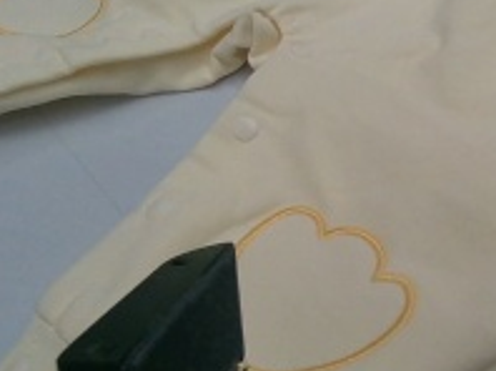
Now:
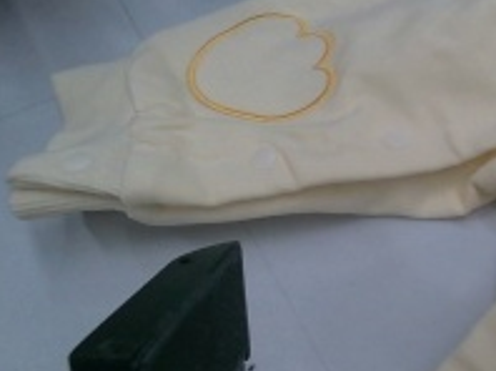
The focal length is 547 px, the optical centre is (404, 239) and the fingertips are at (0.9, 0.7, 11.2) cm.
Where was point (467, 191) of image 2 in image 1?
[212, 63]
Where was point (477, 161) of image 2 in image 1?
[216, 38]
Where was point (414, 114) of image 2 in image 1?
[167, 13]
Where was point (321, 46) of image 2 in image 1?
out of view
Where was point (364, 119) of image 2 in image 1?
[127, 21]
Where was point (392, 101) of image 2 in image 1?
[149, 7]
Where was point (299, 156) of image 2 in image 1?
[71, 49]
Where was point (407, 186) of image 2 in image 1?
[167, 67]
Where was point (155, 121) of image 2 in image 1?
out of view
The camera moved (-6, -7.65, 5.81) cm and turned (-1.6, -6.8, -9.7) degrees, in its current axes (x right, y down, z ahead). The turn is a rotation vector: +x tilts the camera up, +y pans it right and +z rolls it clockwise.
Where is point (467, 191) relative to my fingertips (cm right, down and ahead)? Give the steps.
Match in image 1: (212, 63)
Lens distortion: small
With the camera's turn undone = (212, 63) rotated by (1.6, 6.8, 9.7) degrees = (313, 28)
Disparity in y = 28 - 191 = -163 px
Pixels from centre = 28 - 239 = -211 px
Depth = (focal length * move down - pixels from centre * move ahead) / disparity = (547 * (-7.65) - (-211) * 5.81) / (-163) = (-4184.55 - (-1225.91)) / (-163) = -2958.64 / (-163) = 18.2 cm
Right of the camera = (x - centre x) * depth / focal length = (467 - 404) * 18.2 / 547 = 2.1 cm
Down from the camera = (y - centre y) * depth / focal length = (191 - 239) * 18.2 / 547 = -1.6 cm
Offset = (right, down, depth) - fingertips = (2.1, -1.6, 18.2) - (0.9, 0.7, 11.2) = (1.2, -2.3, 7.0) cm
Between the fingers? no
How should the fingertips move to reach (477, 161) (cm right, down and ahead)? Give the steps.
Match in image 1: (216, 38)
Lens distortion: small
With the camera's turn undone = (216, 38) rotated by (1.6, 6.8, 9.7) degrees = (321, 4)
Disparity in y = 4 - 161 = -157 px
Pixels from centre = 4 - 239 = -235 px
Depth = (focal length * move down - pixels from centre * move ahead) / disparity = (547 * (-7.65) - (-235) * 5.81) / (-157) = (-4184.55 - (-1365.35)) / (-157) = -2819.2 / (-157) = 18.0 cm
Right of the camera = (x - centre x) * depth / focal length = (477 - 404) * 18.0 / 547 = 2.4 cm
Down from the camera = (y - centre y) * depth / focal length = (161 - 239) * 18.0 / 547 = -2.6 cm
Offset = (right, down, depth) - fingertips = (2.4, -2.6, 18.0) - (0.9, 0.7, 11.2) = (1.5, -3.3, 6.8) cm
Between the fingers? no
